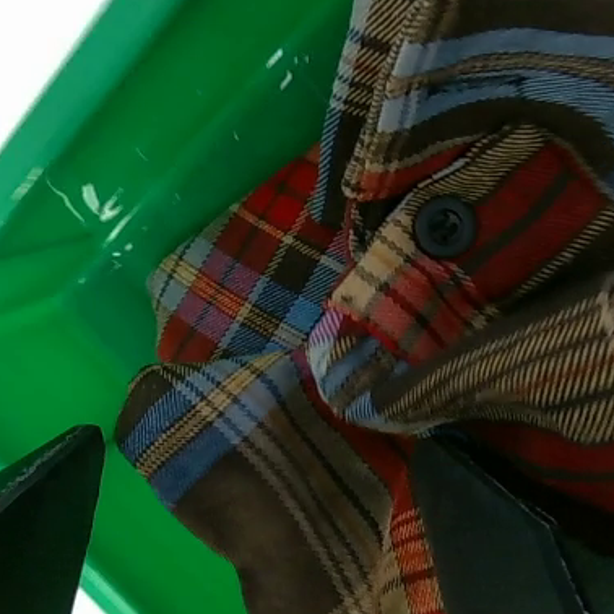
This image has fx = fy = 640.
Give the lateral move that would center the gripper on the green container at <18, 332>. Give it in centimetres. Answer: 7.1 cm to the left
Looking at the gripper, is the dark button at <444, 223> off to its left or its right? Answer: Right
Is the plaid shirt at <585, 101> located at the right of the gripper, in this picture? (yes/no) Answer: Yes
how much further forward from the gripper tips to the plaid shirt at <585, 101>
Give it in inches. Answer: 0.6 in
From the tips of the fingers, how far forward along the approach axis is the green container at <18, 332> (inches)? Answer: 1.8 in
